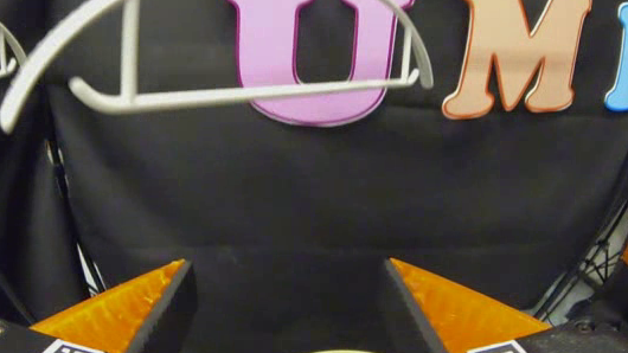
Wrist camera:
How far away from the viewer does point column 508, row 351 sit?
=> Looks like 8.3 centimeters.
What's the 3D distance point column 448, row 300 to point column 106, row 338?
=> roughly 11.3 centimeters
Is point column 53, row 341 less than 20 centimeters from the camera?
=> Yes.
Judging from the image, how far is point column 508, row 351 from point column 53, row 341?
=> I get 12.1 centimeters.
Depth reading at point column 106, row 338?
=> The depth is 9.3 centimeters.
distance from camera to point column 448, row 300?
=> It's roughly 12.6 centimeters from the lens.
